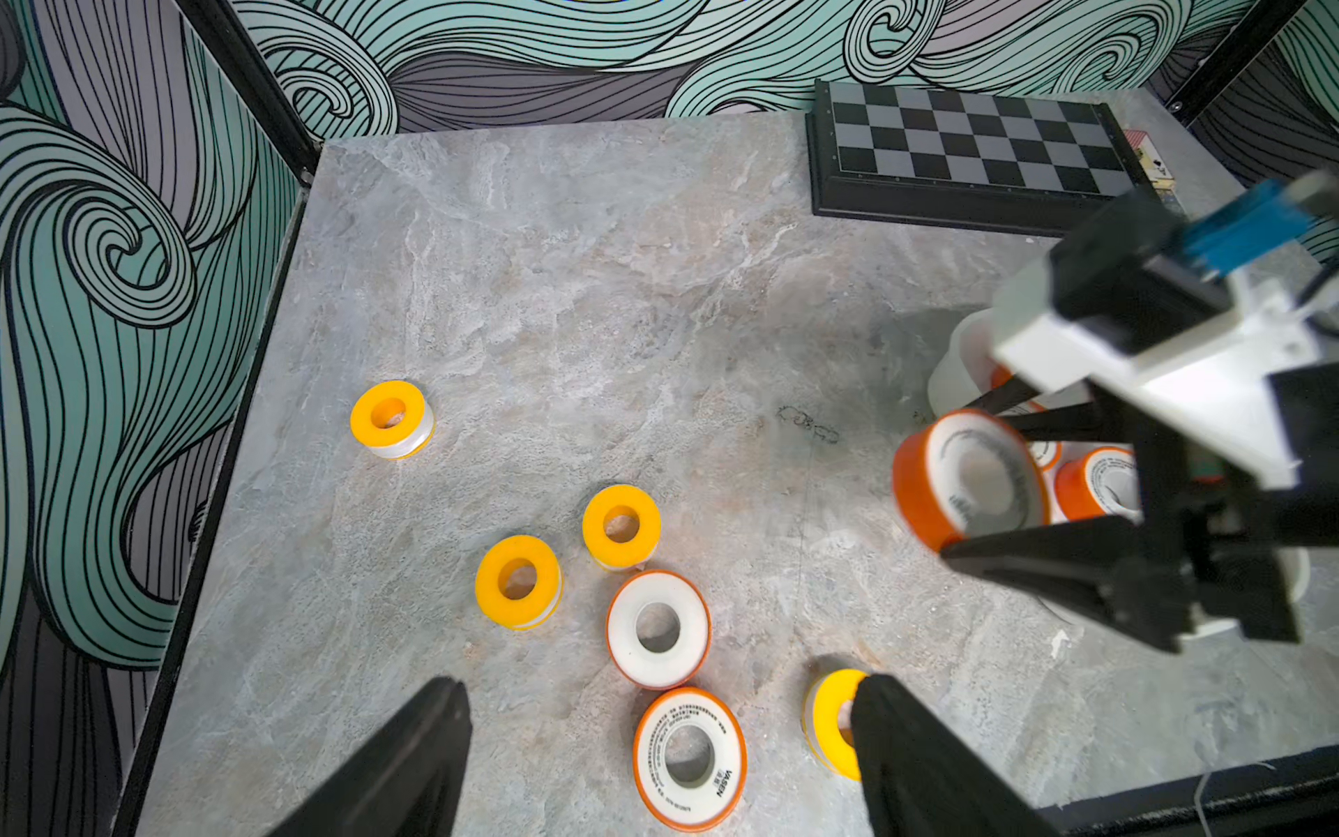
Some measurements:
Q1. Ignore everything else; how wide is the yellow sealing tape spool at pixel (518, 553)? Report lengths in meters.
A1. 0.063m.

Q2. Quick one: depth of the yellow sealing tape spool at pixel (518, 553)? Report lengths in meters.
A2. 0.344m.

